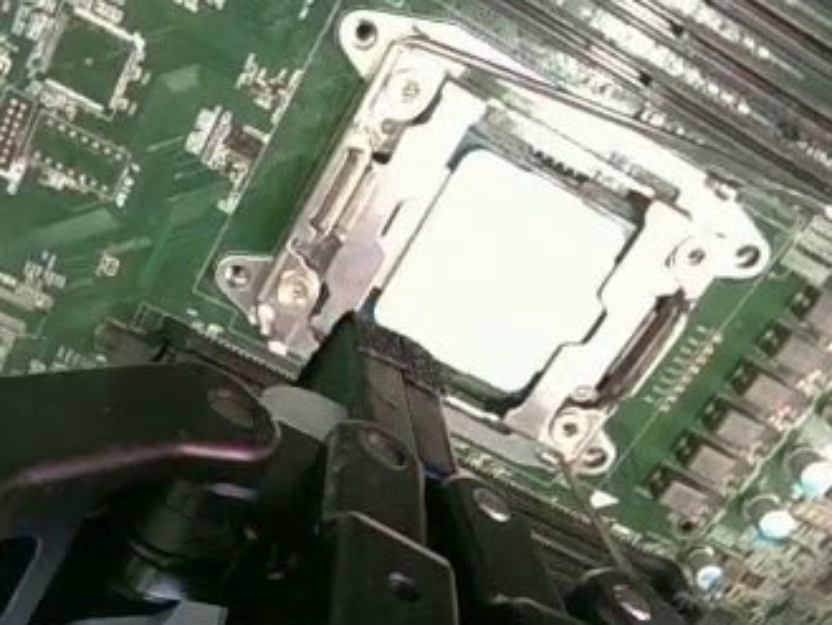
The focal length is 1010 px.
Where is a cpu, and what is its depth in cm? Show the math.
Pixel: (522, 272)
Edge pixels: (424, 220), (588, 330)
Apparent span = √((588 - 424)² + (330 - 220)²) = 197 px
Physical span ≈ 4.4 cm
Distance from the camera = focal length × physical span / apparent span = 1010 × 4.4 / 197 = 22.6 cm
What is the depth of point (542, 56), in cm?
19.8
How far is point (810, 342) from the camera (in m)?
0.221
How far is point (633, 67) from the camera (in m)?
0.198
